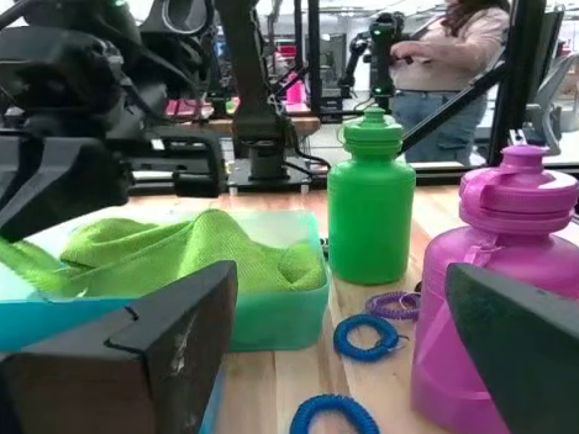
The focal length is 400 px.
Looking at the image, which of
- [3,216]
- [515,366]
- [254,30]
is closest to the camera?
[515,366]

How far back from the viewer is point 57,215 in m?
0.232

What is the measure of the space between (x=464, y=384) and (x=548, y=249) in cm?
9.2

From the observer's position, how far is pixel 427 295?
23.9cm

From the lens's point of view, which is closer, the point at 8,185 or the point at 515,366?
the point at 515,366

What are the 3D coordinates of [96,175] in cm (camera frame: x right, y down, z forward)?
(-11.8, -2.5, 24.8)

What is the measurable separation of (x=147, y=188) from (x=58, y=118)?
0.490m

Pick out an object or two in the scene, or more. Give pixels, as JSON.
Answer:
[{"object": "person", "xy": [446, 58]}]

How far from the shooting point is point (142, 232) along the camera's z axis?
409mm

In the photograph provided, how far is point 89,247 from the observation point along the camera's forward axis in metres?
0.389

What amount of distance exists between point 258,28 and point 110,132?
0.435 metres

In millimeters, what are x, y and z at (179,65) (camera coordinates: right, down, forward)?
(-94, -129, 346)

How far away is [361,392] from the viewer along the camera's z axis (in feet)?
0.941

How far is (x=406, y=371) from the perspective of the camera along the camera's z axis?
1.001ft

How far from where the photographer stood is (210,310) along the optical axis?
8.6 centimetres

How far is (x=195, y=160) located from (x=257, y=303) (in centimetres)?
11.3

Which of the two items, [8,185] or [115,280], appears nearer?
[8,185]

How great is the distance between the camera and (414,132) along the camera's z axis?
2.538 ft
